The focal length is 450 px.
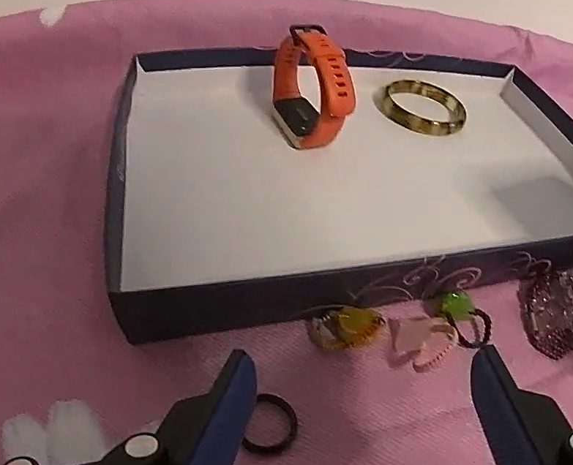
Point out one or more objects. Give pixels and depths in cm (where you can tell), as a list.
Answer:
- amber ring (347, 330)
- green-stone ring (465, 316)
- tortoiseshell bangle (424, 115)
- orange watch band (311, 93)
- black ring (271, 434)
- dark blue box (241, 297): 15.7 cm

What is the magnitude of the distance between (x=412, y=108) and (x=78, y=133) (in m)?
0.225

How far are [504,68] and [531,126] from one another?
0.056 metres

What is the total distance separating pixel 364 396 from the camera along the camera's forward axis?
15.7 centimetres

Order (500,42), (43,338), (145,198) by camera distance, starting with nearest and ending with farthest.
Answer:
(43,338)
(145,198)
(500,42)

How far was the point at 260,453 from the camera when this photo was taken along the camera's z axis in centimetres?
13.9

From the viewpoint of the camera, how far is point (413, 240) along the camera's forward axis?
0.213m

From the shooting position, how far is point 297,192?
22.8cm

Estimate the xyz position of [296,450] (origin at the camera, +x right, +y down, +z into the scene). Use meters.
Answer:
(0.001, 0.074, 0.141)

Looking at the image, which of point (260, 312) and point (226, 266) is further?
point (226, 266)

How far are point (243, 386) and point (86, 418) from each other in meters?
0.075

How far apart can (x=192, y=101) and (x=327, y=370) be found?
193 mm

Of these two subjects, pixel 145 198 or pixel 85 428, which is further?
pixel 145 198

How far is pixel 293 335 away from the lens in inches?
6.82

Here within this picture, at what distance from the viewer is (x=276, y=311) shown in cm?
16.8

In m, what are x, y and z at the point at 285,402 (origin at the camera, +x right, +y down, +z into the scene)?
(-0.002, 0.060, 0.151)

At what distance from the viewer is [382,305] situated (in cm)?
18.4

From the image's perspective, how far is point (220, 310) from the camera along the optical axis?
16.0 centimetres
